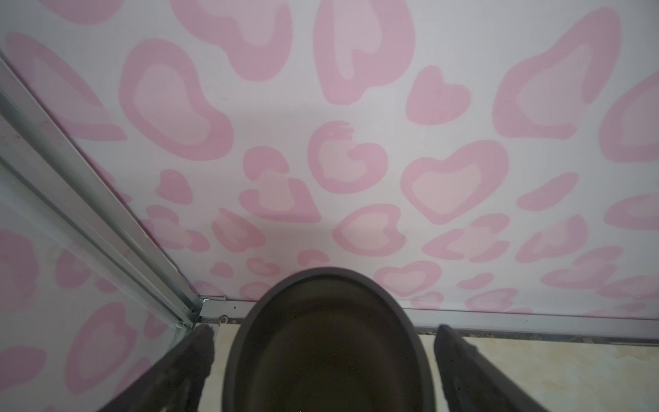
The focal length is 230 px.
- Point <383, 63> vs point <233, 132>, which is nearer the lens? Format: JSON
- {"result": "point <383, 63>"}
- camera to point <57, 123> distance pls
Report lengths in cm. Format: JSON
- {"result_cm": 16.1}
- Checking: how far is point <484, 391> from my camera right now? Report lengths in cm. Format: JSON
- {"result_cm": 6.7}
- What distance is point <487, 307> from the camera at? Report lengths in cm. Format: JSON
- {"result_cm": 30.2}
- Can you tell if point <583, 245> is closer to the camera than point <546, 200>? Format: JSON
- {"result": false}
